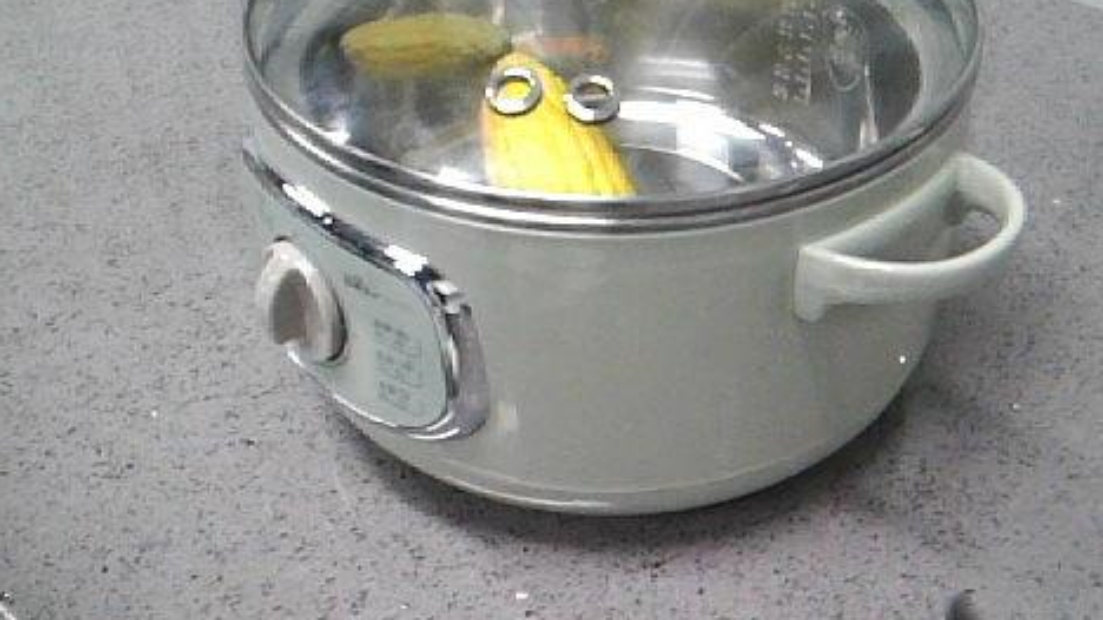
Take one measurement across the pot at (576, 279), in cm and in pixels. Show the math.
Physical size ≈ 22.5 cm
Edge pixels: (258, 193), (1019, 193)
Apparent size = 1019 - 258 = 761 px
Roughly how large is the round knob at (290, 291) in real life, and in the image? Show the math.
Physical size ≈ 3.7 cm
Edge pixels: (269, 249), (325, 361)
Apparent size = √((325 - 269)² + (361 - 249)²) = 125 px
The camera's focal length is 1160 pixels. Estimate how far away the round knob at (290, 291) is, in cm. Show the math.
Depth = focal length · physical size / apparent size = 1160 · 3.7 / 125 = 34.3 cm
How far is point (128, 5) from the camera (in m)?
0.69
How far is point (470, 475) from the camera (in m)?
0.38
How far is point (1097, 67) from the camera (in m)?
0.64
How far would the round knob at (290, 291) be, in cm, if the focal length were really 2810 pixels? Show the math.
Depth = focal length · physical size / apparent size = 2810 · 3.7 / 125 = 83.2 cm
